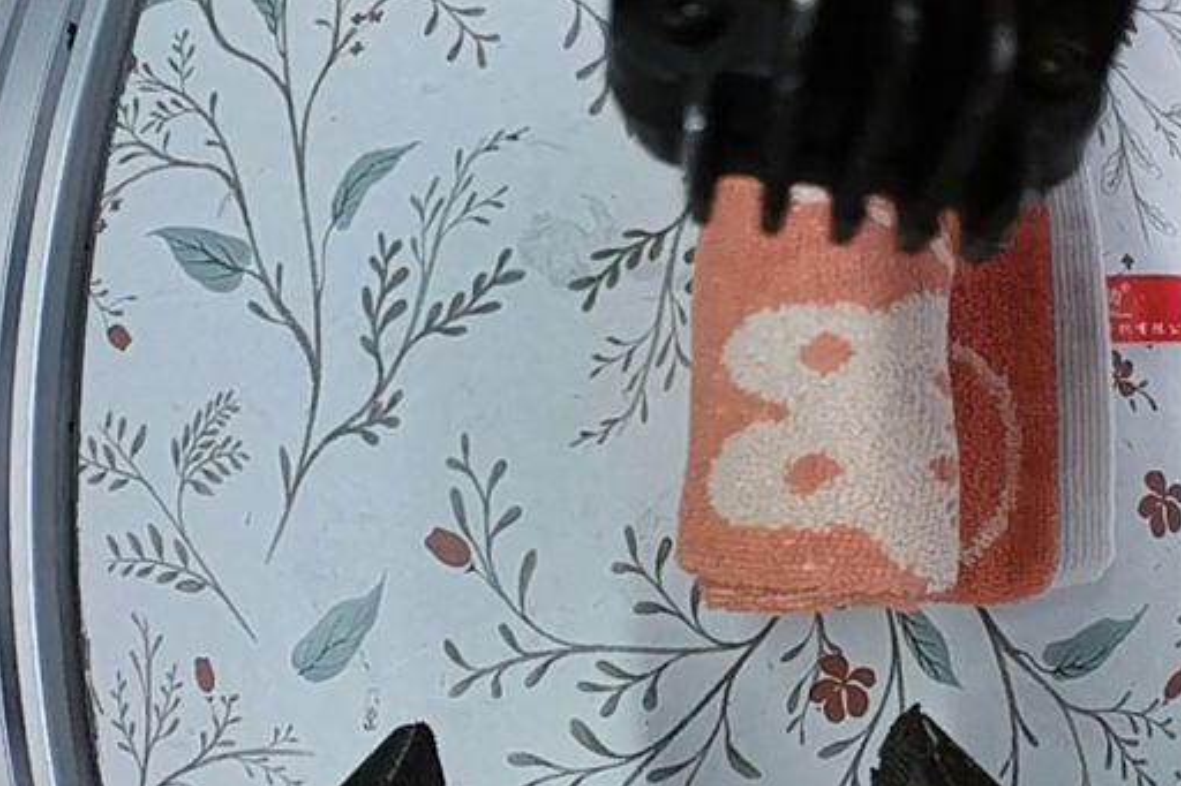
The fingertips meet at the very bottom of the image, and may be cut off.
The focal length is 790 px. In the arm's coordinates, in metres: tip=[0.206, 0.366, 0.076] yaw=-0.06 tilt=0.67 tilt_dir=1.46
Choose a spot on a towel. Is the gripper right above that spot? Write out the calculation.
Towel: at (903, 427)
Where the gripper would land: (649, 675)
Gap right in the image ≈ 0.038 m
Gap up in the image ≈ 0.045 m
Image right, in the arm's axes = (cos(yaw), sin(yaw)) = (cos(-0.06), sin(-0.06)) = (0.998, -0.060)
Image up, in the arm's axes = (-sin(yaw), cos(yaw)) = (0.060, 0.998)
Move = gap right · image right + gap up · image up = 0.038 · (0.998, -0.060) + 0.045 · (0.060, 0.998) = (0.041, 0.043) m
Target = tip + move = (0.206, 0.366) + (0.041, 0.043) = (0.247, 0.409) m
Distance to move = √(0.041² + 0.043²) = 0.059 m
Lined up (within 0.02 m)? 0.059 ≥ 0.02, so no
